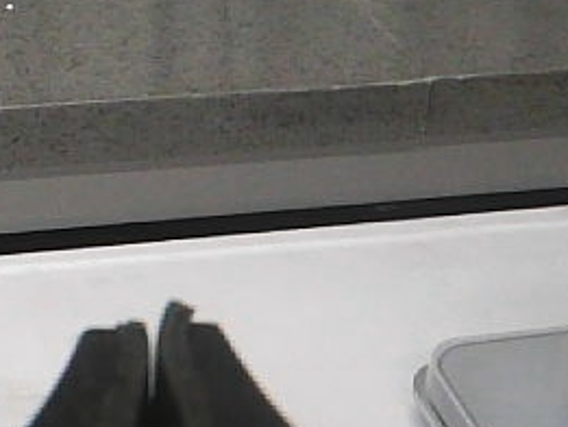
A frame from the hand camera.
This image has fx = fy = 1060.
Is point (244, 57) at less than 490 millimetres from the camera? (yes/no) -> No
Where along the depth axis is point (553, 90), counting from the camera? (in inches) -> 25.4 inches
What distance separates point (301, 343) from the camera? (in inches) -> 21.9 inches
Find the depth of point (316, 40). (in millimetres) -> 658 millimetres
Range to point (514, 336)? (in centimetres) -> 51.2 centimetres
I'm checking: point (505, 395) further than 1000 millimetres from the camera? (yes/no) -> No
